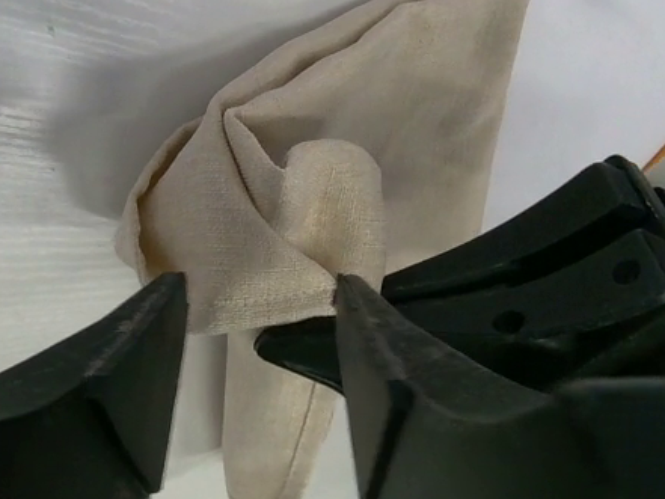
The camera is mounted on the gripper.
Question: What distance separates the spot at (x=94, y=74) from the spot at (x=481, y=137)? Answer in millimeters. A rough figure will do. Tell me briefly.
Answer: It comes to 192 mm.

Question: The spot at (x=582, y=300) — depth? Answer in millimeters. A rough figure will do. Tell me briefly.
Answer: Maybe 164 mm.

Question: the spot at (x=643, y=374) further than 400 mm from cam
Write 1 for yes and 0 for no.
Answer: 0

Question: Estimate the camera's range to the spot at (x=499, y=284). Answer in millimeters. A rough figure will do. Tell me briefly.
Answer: 187 mm from the camera.

